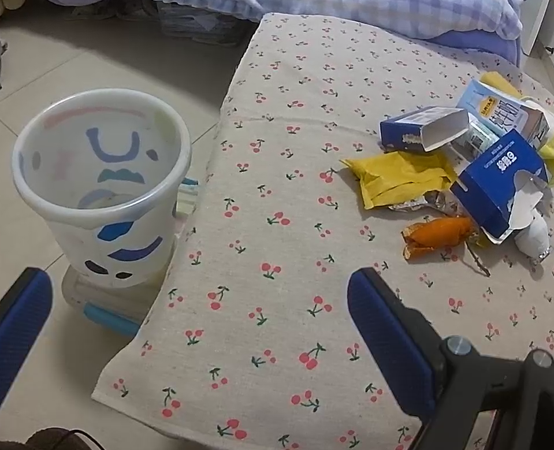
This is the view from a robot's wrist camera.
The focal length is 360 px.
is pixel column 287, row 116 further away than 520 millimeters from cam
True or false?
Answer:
false
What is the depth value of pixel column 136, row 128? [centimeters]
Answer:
39.7 centimeters
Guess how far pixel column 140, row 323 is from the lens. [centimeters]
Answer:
39.2 centimeters
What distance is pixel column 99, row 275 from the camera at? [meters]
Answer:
0.378 meters
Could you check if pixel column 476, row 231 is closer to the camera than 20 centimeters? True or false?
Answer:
false
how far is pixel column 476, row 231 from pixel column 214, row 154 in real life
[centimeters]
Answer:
25.2 centimeters
